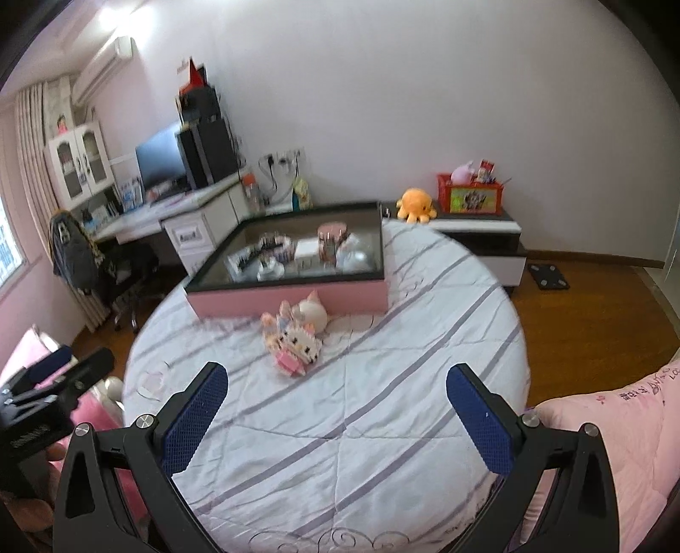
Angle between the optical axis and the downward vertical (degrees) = 55
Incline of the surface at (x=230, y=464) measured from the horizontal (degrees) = 0
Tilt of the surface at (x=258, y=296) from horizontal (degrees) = 87
